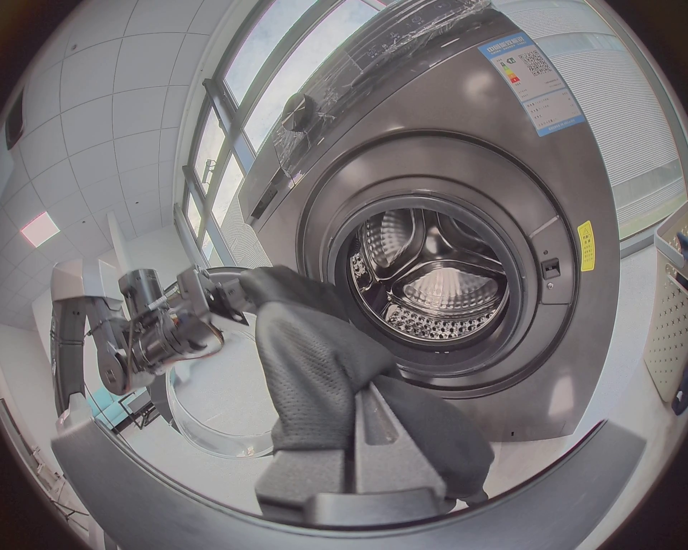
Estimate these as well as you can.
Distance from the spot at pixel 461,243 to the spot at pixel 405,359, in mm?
I'd say 324 millimeters.

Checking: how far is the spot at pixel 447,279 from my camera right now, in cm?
Close to 50.8 centimeters.

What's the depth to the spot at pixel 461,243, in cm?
It's roughly 43.4 centimeters from the lens.

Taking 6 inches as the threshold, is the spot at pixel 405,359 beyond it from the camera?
yes

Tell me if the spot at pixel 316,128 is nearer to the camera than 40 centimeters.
yes

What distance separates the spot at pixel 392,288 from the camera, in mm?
That's 633 millimeters.

